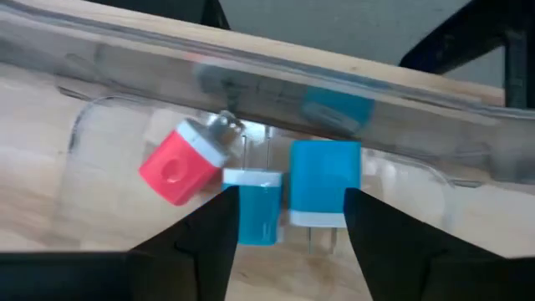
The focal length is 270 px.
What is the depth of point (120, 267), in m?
0.035
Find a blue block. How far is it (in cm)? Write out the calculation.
Position in the image: (326, 160)
Endpoints: (325, 141), (325, 227)
Span in pixels = 227 - 141 = 86 px
Actual span: about 3.8 cm
Depth = focal length * actual span / span in pixels = 270 * 3.8 / 86 = 11.9 cm
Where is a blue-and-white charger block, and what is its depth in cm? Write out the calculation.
Position in the image: (259, 183)
Endpoints: (249, 244), (252, 169)
Span in pixels = sqrt((252 - 249)^2 + (244 - 169)^2) = 75 px
Actual span: about 3.5 cm
Depth = focal length * actual span / span in pixels = 270 * 3.5 / 75 = 12.6 cm
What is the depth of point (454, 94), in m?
0.151
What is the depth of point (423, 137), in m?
0.140
